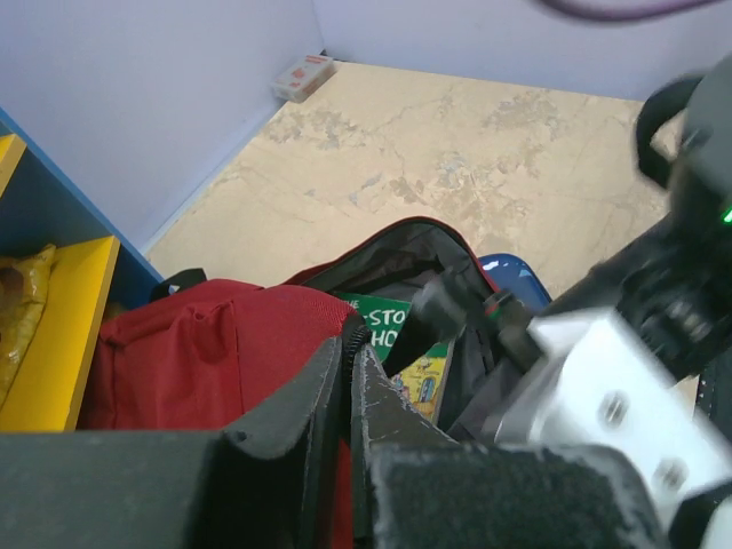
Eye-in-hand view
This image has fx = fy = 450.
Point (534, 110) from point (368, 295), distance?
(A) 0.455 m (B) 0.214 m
(A) 0.455 m
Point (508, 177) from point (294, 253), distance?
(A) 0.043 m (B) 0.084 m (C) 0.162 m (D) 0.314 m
(D) 0.314 m
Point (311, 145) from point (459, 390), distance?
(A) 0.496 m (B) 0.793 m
(A) 0.496 m
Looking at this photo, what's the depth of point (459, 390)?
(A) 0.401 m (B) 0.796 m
(A) 0.401 m
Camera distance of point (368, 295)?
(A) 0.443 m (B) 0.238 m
(A) 0.443 m
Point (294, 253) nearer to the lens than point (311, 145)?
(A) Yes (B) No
(A) Yes
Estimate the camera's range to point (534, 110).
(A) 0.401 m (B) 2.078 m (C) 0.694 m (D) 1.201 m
(C) 0.694 m
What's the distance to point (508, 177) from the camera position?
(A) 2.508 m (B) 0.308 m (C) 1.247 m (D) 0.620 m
(D) 0.620 m
